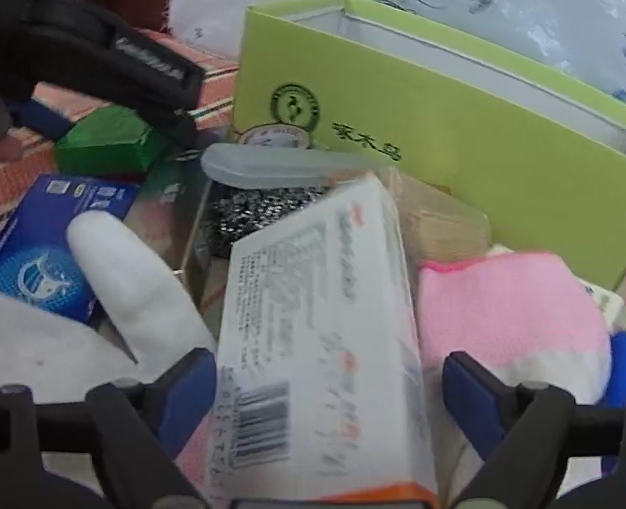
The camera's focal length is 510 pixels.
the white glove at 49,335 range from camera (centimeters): 15.1
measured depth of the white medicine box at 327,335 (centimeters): 13.5
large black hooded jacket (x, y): No large black hooded jacket visible
